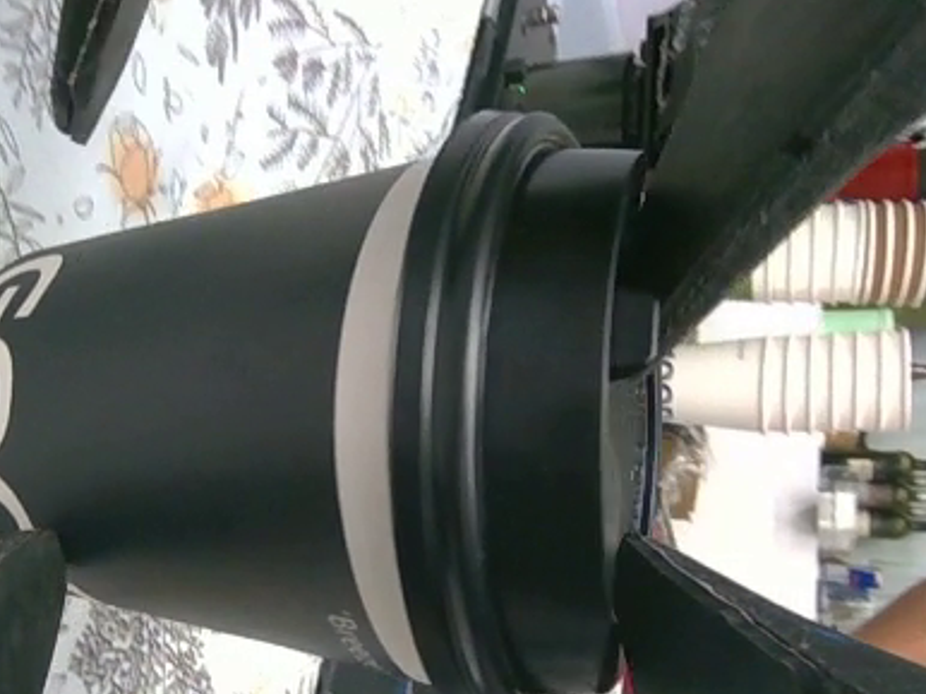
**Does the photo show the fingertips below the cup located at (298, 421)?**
yes

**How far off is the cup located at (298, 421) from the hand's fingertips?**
40 millimetres

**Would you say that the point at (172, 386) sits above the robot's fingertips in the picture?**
yes

